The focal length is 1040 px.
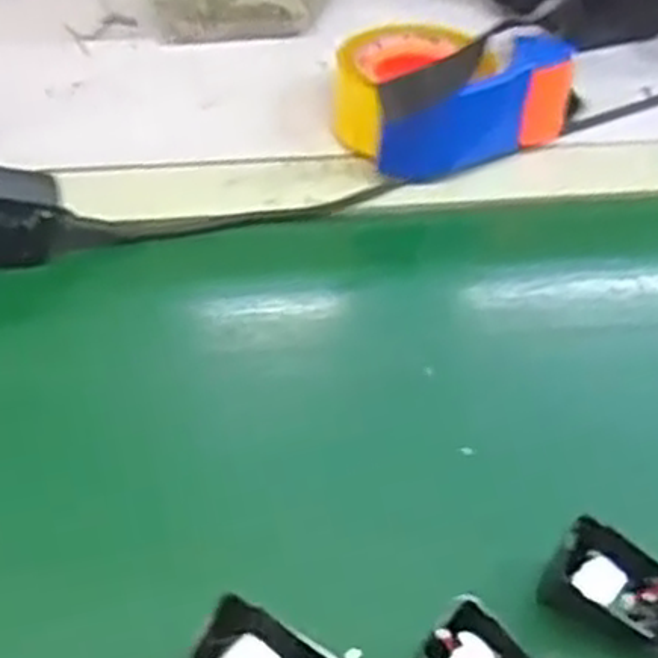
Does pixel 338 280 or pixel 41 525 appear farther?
pixel 338 280

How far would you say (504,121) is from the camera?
28.65 inches

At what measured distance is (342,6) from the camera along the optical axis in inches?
33.99

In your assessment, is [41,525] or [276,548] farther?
[276,548]

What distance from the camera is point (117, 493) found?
74.6 cm

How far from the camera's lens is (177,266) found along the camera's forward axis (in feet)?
2.536

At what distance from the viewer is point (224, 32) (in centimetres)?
81.3

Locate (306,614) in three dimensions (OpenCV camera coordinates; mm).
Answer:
(-17, 220, 786)

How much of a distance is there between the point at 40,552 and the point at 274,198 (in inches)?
11.63

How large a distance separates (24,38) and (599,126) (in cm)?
43.6

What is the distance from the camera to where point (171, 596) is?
73.7cm

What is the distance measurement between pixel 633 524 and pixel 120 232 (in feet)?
3.201

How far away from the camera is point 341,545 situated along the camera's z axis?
804mm

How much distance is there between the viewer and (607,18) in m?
0.878

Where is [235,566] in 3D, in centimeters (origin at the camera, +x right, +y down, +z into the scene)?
(-7.1, 18.0, 77.3)

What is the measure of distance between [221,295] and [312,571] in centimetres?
22.3

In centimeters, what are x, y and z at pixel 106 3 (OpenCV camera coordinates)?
(-18.0, -25.8, 85.1)

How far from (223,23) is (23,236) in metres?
0.276

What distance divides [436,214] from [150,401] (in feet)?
0.824

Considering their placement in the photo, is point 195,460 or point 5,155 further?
point 195,460

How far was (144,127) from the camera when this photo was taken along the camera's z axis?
2.455ft
